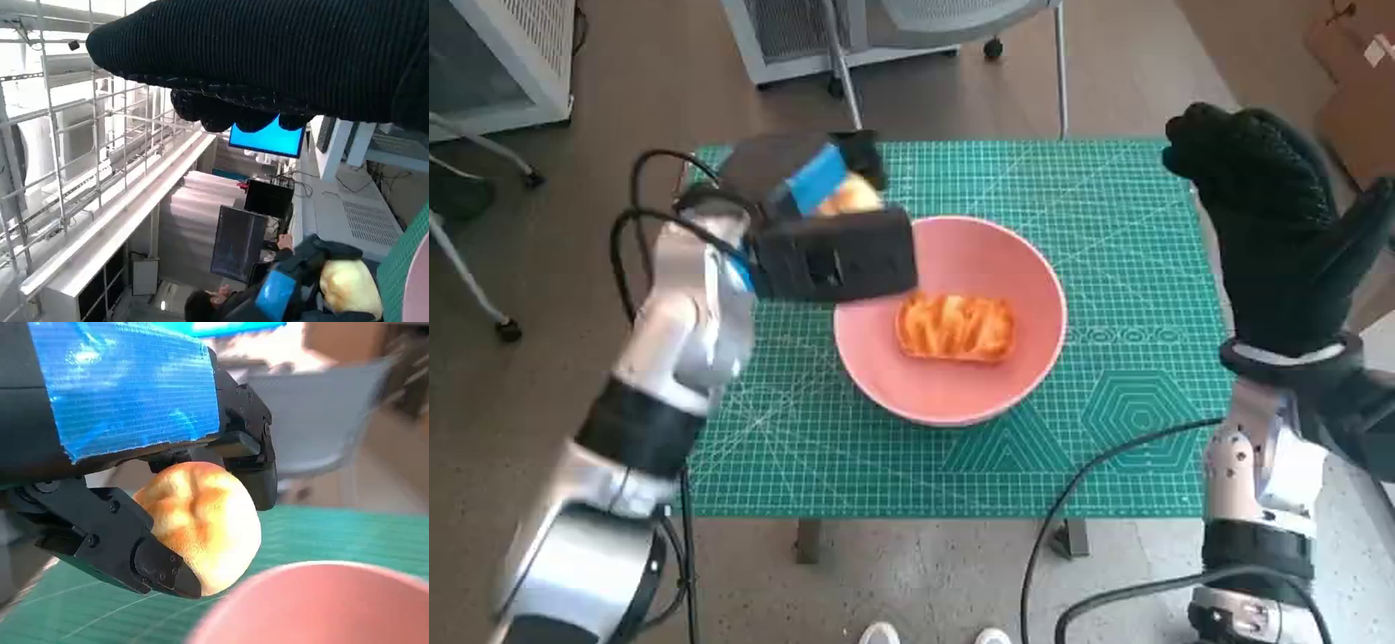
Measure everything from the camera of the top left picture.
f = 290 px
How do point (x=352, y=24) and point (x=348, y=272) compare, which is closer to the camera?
point (x=352, y=24)
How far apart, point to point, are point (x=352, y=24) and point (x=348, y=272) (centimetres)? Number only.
21.0
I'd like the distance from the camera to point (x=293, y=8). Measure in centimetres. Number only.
7.3
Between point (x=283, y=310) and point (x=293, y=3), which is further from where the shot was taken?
point (x=283, y=310)
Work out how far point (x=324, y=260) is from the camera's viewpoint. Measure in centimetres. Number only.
23.6
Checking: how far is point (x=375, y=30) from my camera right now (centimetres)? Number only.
6.7
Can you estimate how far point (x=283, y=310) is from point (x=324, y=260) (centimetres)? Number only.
5.7
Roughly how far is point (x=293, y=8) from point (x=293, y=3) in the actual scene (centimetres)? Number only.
0.1
